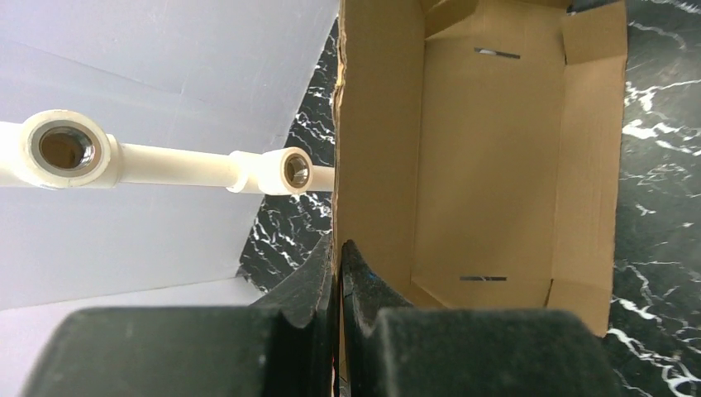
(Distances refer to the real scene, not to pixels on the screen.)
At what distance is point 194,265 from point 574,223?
28.02 inches

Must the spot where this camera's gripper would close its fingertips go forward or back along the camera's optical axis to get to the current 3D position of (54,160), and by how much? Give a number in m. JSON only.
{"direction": "forward", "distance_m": 0.026}

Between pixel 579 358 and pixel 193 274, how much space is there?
2.808 feet

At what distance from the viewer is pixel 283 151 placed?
280 mm

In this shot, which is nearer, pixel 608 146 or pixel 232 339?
pixel 232 339

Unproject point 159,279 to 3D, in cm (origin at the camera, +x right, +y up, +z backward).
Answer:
(-38.5, -16.1, -74.0)

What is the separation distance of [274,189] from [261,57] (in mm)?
436

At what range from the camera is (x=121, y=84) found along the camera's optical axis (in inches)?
20.60

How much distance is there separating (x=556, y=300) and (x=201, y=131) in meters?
0.593

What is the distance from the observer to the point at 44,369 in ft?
0.099

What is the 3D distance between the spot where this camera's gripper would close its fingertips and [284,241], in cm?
61.2

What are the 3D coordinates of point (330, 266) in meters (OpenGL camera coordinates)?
(-0.004, -0.019, -0.108)

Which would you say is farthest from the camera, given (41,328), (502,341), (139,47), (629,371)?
(41,328)

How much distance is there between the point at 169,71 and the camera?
1.819ft

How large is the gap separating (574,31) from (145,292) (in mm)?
828

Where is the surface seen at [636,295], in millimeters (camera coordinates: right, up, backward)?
(306, -98, -369)

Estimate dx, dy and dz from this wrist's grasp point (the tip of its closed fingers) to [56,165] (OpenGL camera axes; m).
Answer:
(-0.140, 0.036, -0.026)

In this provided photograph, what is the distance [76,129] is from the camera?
0.180 metres

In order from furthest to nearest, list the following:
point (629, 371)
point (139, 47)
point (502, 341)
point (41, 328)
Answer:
point (41, 328)
point (139, 47)
point (629, 371)
point (502, 341)

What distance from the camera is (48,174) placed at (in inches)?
6.70

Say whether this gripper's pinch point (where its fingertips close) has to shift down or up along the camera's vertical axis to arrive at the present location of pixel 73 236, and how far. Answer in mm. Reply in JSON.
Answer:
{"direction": "down", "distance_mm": 39}

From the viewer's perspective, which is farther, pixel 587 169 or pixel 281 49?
pixel 281 49

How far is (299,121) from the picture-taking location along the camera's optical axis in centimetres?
73.1

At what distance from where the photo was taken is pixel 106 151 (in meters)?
0.188

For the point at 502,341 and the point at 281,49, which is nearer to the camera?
the point at 502,341

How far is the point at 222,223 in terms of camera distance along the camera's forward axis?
771 mm

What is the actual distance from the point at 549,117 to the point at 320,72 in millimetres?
444
